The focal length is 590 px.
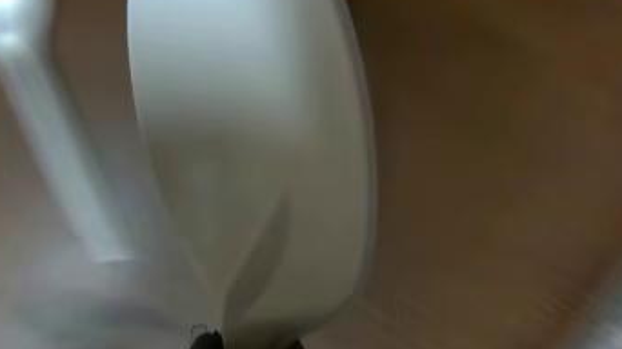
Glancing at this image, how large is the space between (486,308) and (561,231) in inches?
1.95

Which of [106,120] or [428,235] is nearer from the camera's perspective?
[106,120]

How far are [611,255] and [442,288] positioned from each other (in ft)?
0.265

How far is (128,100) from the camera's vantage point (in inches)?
10.06

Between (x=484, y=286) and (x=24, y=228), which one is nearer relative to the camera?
(x=24, y=228)

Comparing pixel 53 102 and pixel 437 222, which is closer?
pixel 53 102

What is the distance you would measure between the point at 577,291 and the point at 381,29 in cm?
15.6

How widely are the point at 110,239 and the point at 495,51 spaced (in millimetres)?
193

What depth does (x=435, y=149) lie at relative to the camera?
27.6cm

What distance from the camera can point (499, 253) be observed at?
289 mm

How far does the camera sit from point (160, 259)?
272 millimetres

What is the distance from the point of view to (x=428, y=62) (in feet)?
0.877

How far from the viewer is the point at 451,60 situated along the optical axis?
26.8 cm

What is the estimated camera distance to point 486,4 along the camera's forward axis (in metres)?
0.265

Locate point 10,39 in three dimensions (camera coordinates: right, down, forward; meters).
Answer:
(-0.129, -0.058, 0.239)

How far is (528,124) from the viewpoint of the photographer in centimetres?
27.8

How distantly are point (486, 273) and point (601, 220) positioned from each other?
0.190 ft

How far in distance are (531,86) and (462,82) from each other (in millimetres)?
31

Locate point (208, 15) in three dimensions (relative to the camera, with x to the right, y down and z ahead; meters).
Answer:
(-0.028, -0.043, 0.155)

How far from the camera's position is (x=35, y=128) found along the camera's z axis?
25.3cm

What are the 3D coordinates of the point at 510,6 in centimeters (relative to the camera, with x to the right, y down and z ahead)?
(8.6, -7.4, 26.6)
